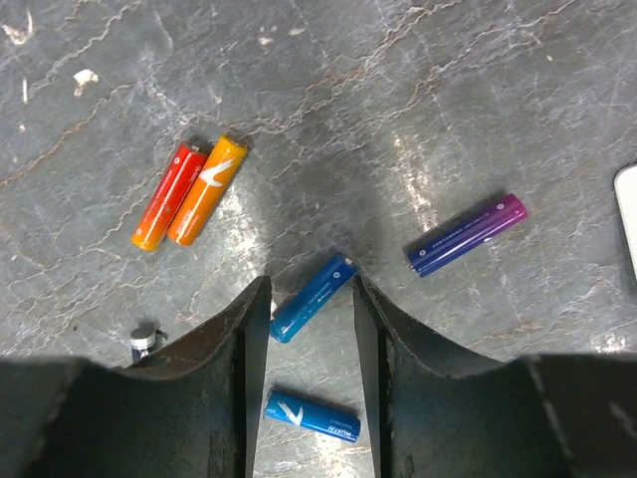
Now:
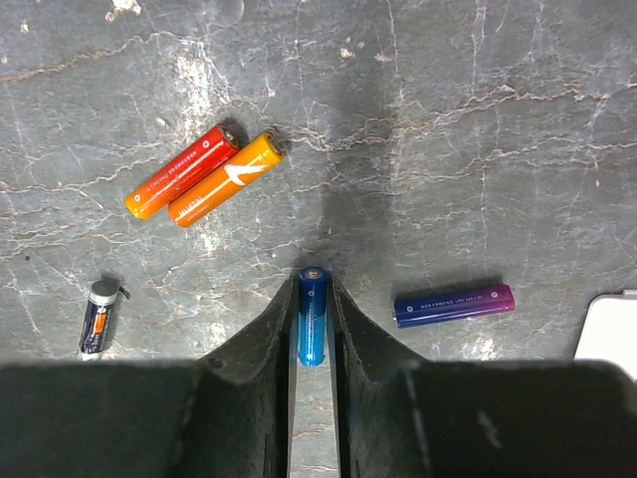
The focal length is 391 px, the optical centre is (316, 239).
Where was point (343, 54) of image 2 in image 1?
[263, 42]
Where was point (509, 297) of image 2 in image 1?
[517, 204]
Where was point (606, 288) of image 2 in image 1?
[622, 160]
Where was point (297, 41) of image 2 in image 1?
[222, 48]
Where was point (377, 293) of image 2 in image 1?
[388, 252]
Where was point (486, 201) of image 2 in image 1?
[449, 119]
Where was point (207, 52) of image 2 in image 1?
[157, 88]
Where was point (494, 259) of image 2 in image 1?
[486, 174]
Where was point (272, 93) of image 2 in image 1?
[219, 99]
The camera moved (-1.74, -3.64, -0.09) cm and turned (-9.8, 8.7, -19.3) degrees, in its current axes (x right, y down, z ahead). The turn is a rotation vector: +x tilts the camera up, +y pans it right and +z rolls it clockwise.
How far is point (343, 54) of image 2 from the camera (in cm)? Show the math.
In image 1: (263, 42)
Lens distortion: small
Corrected for the turn = (263, 42) rotated by (9.8, -8.7, 19.3) degrees = (283, -73)
Shift in y = -73 - 54 = -127 px
Pixels from centre = -73 - 239 = -312 px
Depth = (focal length · move down - pixels from centre · move ahead) / shift = (391 · (-3.64) - (-312) · (-0.09)) / (-127) = (-1423.24 - 28.08) / (-127) = -1451.32 / (-127) = 11.4 cm
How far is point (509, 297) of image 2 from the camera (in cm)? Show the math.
In image 1: (517, 204)
Lens distortion: small
Corrected for the turn = (517, 204) rotated by (9.8, -8.7, 19.3) degrees = (461, 197)
Shift in y = 197 - 297 = -100 px
Pixels from centre = 197 - 239 = -42 px
Depth = (focal length · move down - pixels from centre · move ahead) / shift = (391 · (-3.64) - (-42) · (-0.09)) / (-100) = (-1423.24 - 3.78) / (-100) = -1427.02 / (-100) = 14.3 cm
